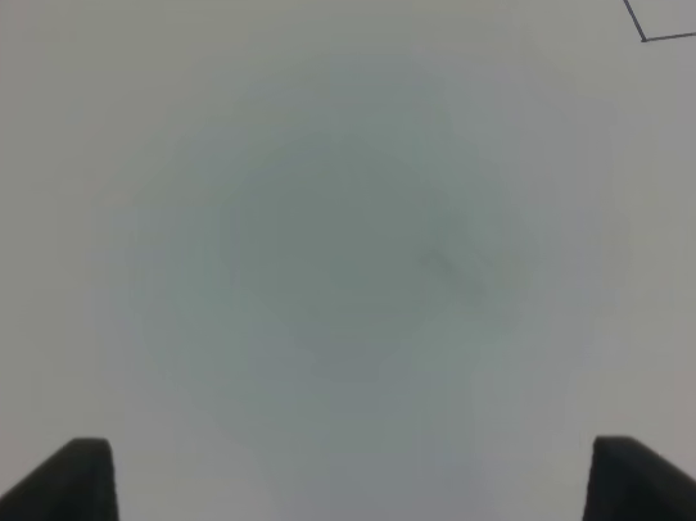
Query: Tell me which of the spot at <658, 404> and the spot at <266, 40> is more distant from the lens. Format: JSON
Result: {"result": "spot at <266, 40>"}
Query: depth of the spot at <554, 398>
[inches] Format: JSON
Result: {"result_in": 15.1}
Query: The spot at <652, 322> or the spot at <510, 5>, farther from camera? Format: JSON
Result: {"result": "spot at <510, 5>"}
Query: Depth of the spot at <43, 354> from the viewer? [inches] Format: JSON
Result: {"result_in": 16.1}
